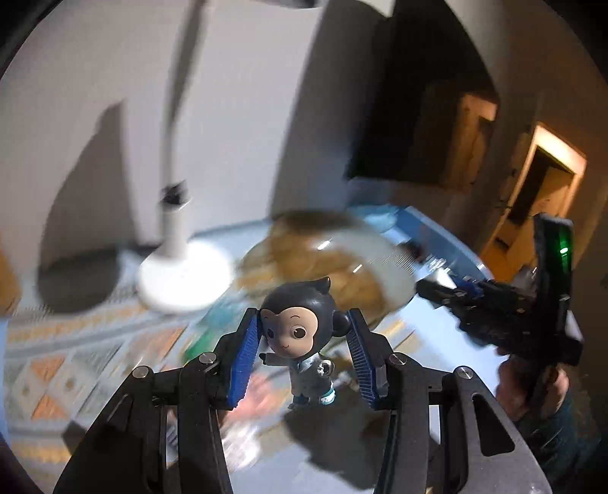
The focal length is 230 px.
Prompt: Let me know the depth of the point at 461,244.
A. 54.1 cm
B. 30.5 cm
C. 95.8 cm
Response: A

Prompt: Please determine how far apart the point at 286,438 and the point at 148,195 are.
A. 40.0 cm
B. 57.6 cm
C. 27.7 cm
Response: A

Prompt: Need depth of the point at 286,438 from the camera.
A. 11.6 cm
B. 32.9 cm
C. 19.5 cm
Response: C

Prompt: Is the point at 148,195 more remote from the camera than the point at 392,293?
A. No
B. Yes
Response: A

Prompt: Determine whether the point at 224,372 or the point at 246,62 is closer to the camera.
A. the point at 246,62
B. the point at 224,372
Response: B

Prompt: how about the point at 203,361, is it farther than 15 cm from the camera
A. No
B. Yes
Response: A

